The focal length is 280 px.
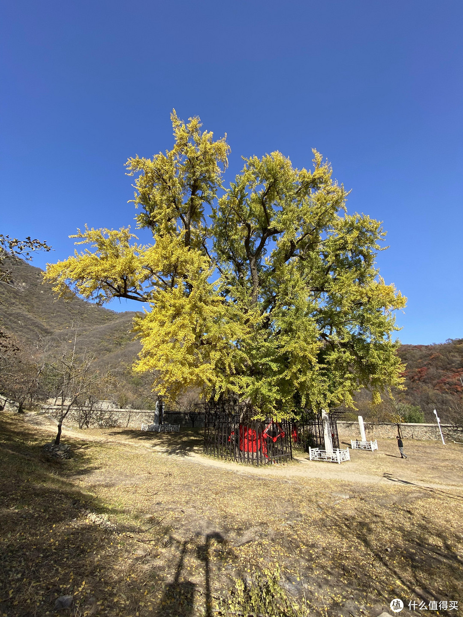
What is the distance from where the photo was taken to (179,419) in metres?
24.4

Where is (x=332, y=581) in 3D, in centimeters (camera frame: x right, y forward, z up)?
(131, 358, -353)

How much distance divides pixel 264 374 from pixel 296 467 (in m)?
3.97

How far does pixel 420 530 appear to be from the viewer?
17.5 feet

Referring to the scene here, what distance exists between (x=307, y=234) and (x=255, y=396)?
8635 millimetres

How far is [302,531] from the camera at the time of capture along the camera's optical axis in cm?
502

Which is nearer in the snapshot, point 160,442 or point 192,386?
point 192,386

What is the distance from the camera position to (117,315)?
73.2 m

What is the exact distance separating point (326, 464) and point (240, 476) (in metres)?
5.23

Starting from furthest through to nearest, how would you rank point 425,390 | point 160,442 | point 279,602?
point 425,390
point 160,442
point 279,602

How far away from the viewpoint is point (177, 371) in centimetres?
895

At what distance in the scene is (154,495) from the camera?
21.5ft

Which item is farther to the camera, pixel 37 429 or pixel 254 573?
pixel 37 429

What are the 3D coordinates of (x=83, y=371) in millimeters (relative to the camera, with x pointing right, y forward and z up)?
(-6692, 12562, -2846)

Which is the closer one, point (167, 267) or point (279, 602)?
point (279, 602)

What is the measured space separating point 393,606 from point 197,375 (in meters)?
7.38

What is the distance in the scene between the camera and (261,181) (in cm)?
1395

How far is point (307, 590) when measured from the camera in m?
3.39

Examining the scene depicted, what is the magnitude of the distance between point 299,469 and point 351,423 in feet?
53.3

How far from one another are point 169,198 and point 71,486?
11473 millimetres

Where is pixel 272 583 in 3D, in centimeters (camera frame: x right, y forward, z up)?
(51, 346, -344)

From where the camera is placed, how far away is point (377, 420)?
2473cm

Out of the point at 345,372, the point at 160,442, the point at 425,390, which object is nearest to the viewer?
the point at 345,372
